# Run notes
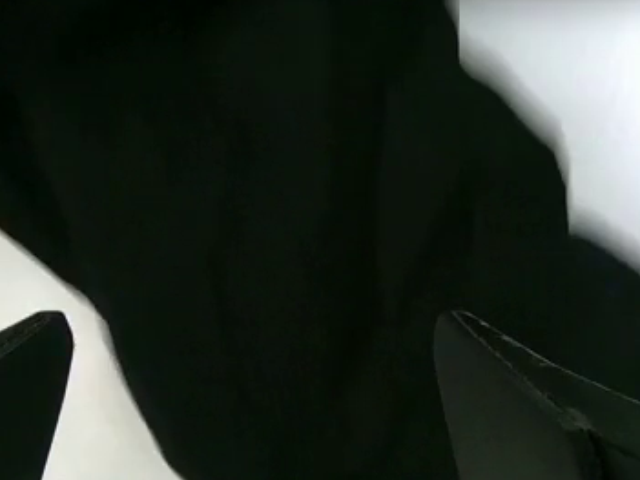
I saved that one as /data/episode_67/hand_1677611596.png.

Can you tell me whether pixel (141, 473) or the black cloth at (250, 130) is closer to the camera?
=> the black cloth at (250, 130)
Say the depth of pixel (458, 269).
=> approx. 264 millimeters
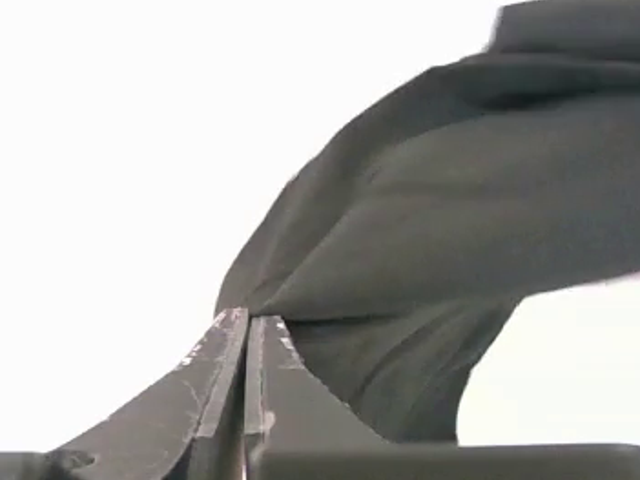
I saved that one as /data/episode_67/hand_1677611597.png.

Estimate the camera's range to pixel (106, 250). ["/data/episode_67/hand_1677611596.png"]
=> approx. 273 millimeters
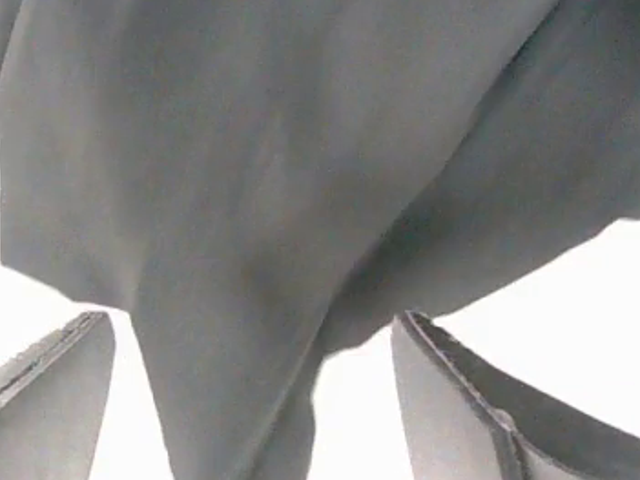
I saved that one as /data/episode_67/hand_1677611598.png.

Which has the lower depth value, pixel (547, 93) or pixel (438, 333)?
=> pixel (438, 333)
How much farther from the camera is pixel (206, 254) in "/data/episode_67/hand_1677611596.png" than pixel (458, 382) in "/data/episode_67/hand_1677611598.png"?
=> 165 millimeters
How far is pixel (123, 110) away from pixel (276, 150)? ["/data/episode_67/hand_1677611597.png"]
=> approx. 127 millimeters
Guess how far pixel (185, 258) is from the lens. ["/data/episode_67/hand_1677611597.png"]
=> approx. 394 millimeters
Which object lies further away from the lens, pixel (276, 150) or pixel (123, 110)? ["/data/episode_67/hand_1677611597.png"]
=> pixel (276, 150)
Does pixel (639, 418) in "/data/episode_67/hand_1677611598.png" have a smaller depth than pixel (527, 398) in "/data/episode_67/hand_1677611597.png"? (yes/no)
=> yes
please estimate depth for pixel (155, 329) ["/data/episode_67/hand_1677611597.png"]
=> approx. 368 millimeters
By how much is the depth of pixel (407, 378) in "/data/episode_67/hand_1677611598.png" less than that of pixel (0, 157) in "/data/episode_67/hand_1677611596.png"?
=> 133 millimeters
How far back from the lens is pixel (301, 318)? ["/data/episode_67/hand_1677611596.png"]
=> approx. 274 millimeters
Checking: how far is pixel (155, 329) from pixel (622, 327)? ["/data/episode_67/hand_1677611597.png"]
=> approx. 236 millimeters
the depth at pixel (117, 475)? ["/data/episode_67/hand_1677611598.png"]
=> approx. 401 millimeters
